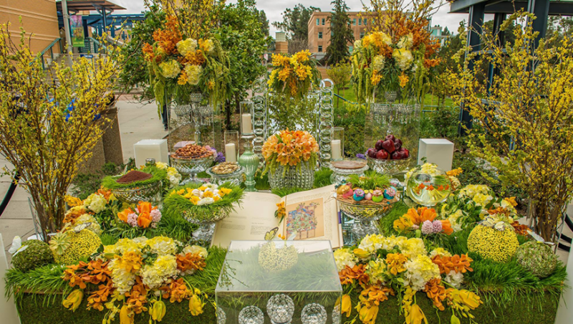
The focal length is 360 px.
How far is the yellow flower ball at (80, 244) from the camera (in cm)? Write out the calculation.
Opposite edges: (53, 255), (98, 236)
Actual size ≈ 25.0 cm
Size in the image = √((98 - 53)² + (255 - 236)²) = 49 px
Distance = focal length × actual size / size in the image = 360 × 25.0 / 49 = 183.7 cm
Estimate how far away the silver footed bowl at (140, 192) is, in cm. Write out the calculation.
Opposite edges: (112, 193), (162, 184)
Actual size ≈ 32.5 cm
Size in the image = √((162 - 112)² + (193 - 184)²) = 51 px
Distance = focal length × actual size / size in the image = 360 × 32.5 / 51 = 229.4 cm
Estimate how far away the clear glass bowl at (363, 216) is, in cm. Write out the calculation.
Opposite edges: (336, 199), (400, 199)
Actual size ≈ 35.9 cm
Size in the image = 400 - 336 = 64 px
Distance = focal length × actual size / size in the image = 360 × 35.9 / 64 = 201.9 cm
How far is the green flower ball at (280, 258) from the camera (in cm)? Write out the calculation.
Opposite edges: (257, 256), (298, 256)
Actual size ≈ 16.5 cm
Size in the image = 298 - 257 = 41 px
Distance = focal length × actual size / size in the image = 360 × 16.5 / 41 = 144.9 cm
